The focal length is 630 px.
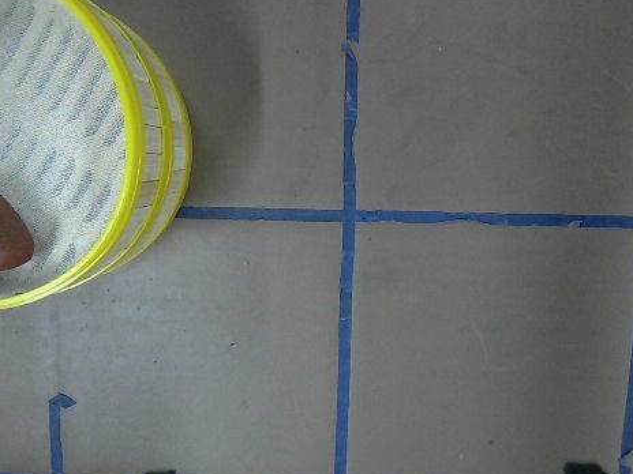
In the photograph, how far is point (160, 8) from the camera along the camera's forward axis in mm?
497

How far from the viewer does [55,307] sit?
1.737ft

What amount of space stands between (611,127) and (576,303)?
5.53 inches

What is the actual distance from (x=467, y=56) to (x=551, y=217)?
0.142 metres

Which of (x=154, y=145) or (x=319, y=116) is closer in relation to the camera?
(x=154, y=145)

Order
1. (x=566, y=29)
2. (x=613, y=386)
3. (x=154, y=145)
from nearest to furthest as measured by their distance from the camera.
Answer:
(x=154, y=145) → (x=566, y=29) → (x=613, y=386)

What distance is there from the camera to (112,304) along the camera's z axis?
1.728 ft

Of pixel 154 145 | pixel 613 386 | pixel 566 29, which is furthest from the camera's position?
pixel 613 386

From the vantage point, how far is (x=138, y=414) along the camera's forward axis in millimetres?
537

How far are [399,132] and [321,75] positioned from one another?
7.5cm

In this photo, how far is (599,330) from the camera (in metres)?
0.510

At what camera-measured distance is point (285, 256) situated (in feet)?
1.692

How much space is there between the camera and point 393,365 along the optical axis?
0.522m

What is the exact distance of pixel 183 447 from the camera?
0.539 m

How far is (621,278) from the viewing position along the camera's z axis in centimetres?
50.4

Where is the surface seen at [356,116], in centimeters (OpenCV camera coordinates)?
(3.2, -9.5, 50.0)

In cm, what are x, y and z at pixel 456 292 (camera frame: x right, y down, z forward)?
(11.3, 4.5, 51.2)

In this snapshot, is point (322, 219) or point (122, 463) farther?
point (122, 463)

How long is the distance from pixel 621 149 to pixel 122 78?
14.57 inches

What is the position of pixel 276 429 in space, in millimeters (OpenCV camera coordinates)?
(-34, 163, 533)

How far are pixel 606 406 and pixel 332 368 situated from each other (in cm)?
22.8

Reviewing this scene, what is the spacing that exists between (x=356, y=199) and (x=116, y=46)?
0.696 ft

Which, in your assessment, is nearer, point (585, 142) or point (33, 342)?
point (585, 142)
